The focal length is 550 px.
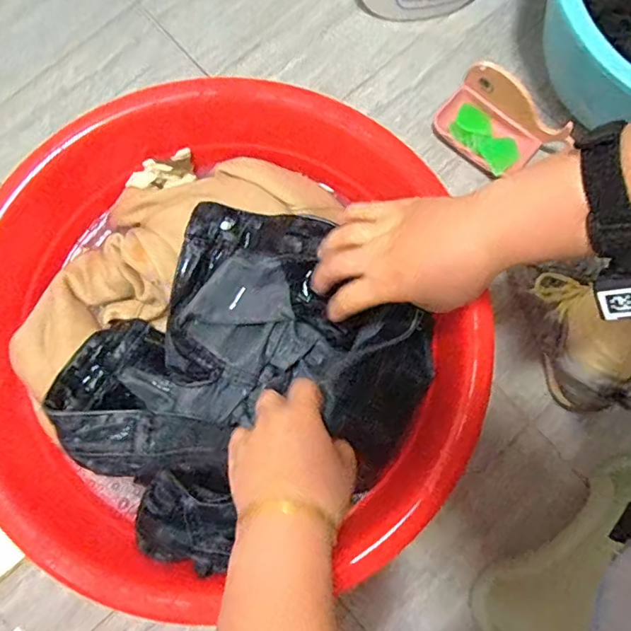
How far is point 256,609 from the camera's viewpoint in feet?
0.909

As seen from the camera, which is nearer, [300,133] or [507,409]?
[300,133]

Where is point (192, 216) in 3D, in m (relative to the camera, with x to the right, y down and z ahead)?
(-0.115, -0.093, 0.519)

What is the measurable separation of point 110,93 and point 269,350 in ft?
1.442

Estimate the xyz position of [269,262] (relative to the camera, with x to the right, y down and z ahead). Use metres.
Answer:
(-0.042, -0.047, 0.495)

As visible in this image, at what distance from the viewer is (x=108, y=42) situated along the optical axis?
0.727 m

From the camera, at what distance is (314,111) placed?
516 millimetres

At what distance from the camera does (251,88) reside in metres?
0.520

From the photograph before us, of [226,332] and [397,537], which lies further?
[226,332]

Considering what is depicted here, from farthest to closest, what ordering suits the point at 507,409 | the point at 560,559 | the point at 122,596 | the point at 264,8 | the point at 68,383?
the point at 264,8 → the point at 507,409 → the point at 560,559 → the point at 68,383 → the point at 122,596

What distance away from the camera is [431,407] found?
481 mm

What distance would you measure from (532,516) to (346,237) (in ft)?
1.368

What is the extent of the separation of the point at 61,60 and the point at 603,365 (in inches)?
29.76

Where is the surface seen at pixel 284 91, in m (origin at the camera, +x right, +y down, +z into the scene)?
(-0.030, -0.211, 0.519)

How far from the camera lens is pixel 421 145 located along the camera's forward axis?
71.3cm

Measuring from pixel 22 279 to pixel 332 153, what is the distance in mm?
329

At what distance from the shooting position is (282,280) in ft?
1.656

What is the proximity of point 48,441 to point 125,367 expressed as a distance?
0.320 feet

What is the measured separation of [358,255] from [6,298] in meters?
0.351

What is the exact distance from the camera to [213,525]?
459 mm

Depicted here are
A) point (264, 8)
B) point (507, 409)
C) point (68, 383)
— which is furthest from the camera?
point (264, 8)

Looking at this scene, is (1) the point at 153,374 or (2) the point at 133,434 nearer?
(2) the point at 133,434

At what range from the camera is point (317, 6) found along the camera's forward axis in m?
0.729
